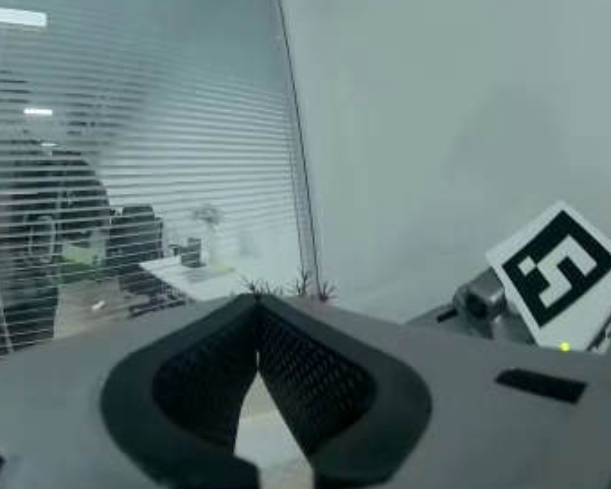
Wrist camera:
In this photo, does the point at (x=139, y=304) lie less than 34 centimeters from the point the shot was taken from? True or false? false
